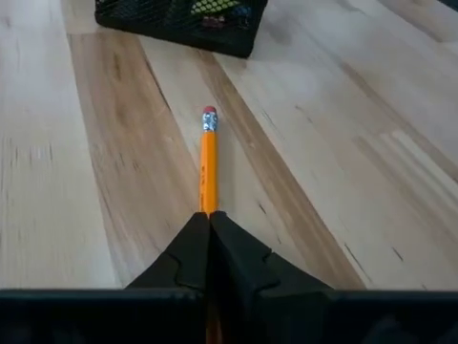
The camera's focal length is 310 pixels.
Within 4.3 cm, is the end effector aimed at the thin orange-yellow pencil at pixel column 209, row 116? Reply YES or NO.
YES
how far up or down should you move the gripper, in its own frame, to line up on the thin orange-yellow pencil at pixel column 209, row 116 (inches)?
up: 1.2 in
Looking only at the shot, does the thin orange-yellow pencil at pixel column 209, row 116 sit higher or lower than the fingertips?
higher
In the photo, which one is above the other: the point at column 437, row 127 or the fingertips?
the point at column 437, row 127
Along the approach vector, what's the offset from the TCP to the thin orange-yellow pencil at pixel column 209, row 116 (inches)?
2.0 in
